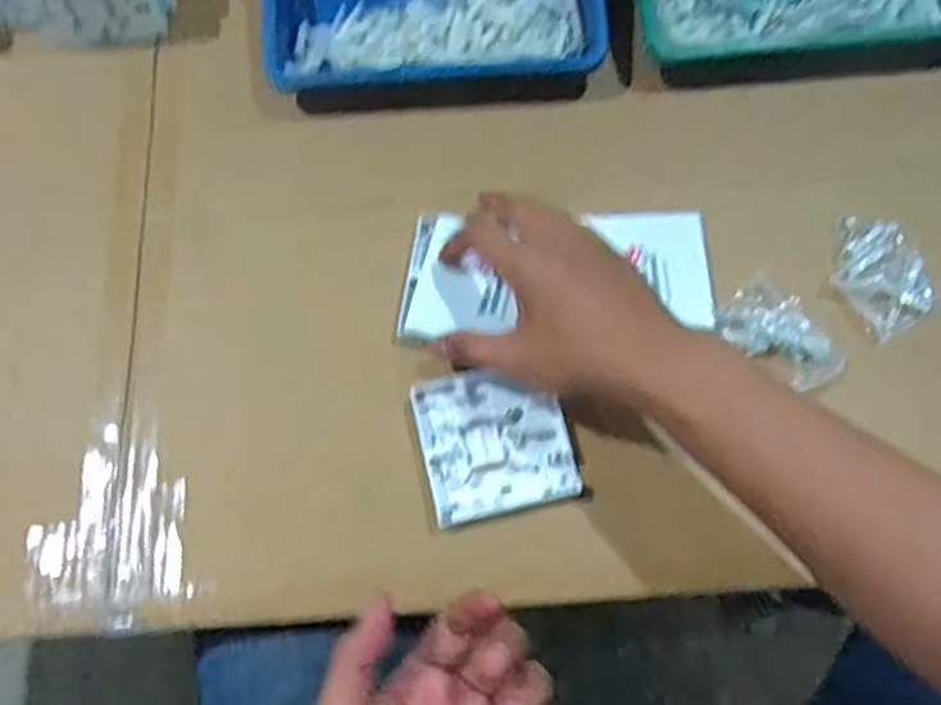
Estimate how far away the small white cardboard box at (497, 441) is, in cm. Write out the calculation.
Endpoints: (421, 459), (567, 422)
Actual span ≈ 9.0 cm
Apparent span = √((567 − 421)² + (459 − 422)²) = 151 px
Focal length ≈ 810 px
Depth = focal length × actual span / apparent span = 810 × 9.0 / 151 = 48.3 cm
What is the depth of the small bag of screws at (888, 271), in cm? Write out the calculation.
Endpoints: (839, 221), (917, 322)
Actual span ≈ 8.3 cm
Apparent span = √((917 − 839)² + (322 − 221)²) = 128 px
Depth = focal length × actual span / apparent span = 810 × 8.3 / 128 = 52.5 cm
